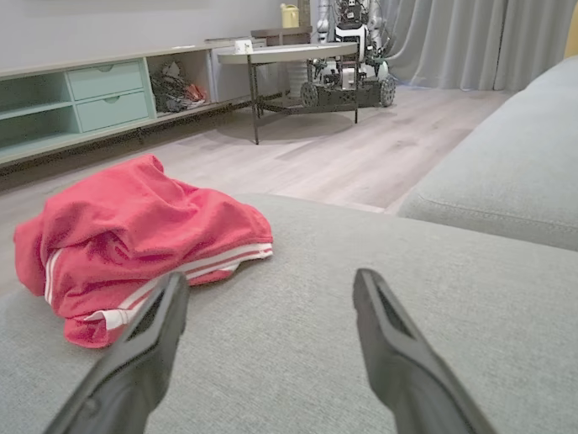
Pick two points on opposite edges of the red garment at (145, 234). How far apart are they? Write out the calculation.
True span ~ 18.4 cm
Opposite edges: (36, 295), (220, 193)
Span in the image = sqrt((220 - 36)**2 + (295 - 193)**2) = 210 px
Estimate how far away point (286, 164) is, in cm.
186.5
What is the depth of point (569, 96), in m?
1.041
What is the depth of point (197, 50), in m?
2.481
